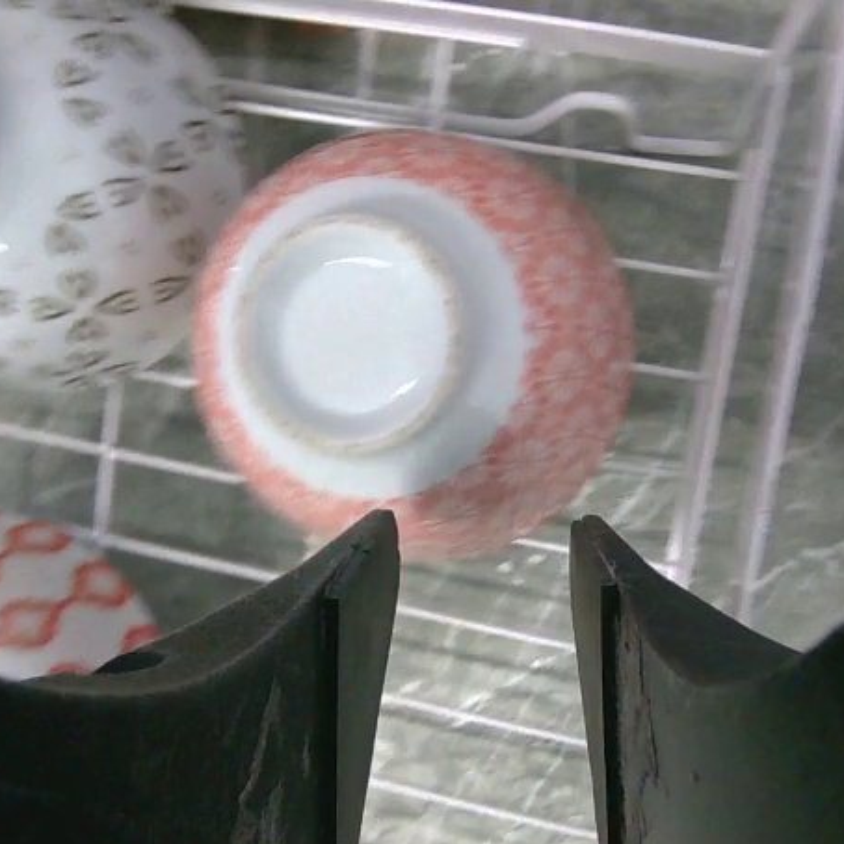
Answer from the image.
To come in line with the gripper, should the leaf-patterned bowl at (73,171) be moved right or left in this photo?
right
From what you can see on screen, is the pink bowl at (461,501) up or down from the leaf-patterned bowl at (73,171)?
down
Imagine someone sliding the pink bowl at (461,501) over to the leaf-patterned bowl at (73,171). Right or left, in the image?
left
